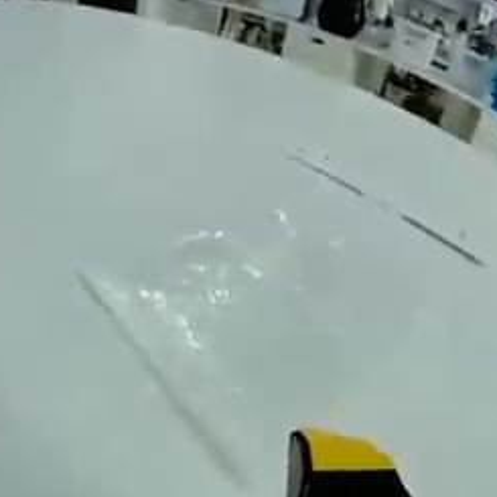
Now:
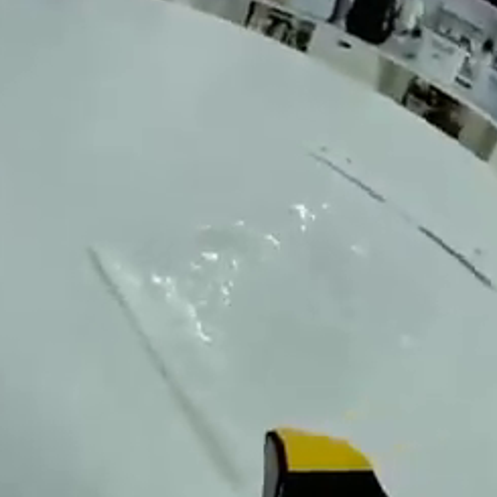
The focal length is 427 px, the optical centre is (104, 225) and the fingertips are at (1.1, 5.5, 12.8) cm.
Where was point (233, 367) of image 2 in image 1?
[226, 371]
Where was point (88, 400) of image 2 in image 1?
[86, 413]
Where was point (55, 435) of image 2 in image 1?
[54, 448]
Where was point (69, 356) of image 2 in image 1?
[66, 373]
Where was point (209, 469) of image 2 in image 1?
[211, 470]
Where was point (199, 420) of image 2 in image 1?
[198, 424]
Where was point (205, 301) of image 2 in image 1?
[195, 310]
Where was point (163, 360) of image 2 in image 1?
[157, 369]
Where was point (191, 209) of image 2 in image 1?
[172, 223]
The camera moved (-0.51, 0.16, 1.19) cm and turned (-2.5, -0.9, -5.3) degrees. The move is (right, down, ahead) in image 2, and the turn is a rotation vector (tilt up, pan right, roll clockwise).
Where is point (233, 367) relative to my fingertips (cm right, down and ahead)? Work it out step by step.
In image 1: (226, 371)
Lens distortion: too large to triangulate
Depth ≈ 21.8 cm
Right of the camera ≈ 7.0 cm
Down from the camera ≈ 7.8 cm
Offset = (right, down, depth) - fingertips = (7.0, 7.8, 21.8) - (1.1, 5.5, 12.8) = (5.9, 2.3, 9.0) cm
Would closing now pinch that exact spot? no
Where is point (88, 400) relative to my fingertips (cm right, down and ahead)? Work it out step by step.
In image 1: (86, 413)
Lens distortion: too large to triangulate
Depth ≈ 19.1 cm
Right of the camera ≈ -0.8 cm
Down from the camera ≈ 8.4 cm
Offset = (right, down, depth) - fingertips = (-0.8, 8.4, 19.1) - (1.1, 5.5, 12.8) = (-1.9, 2.9, 6.3) cm
Would closing now pinch that exact spot? no
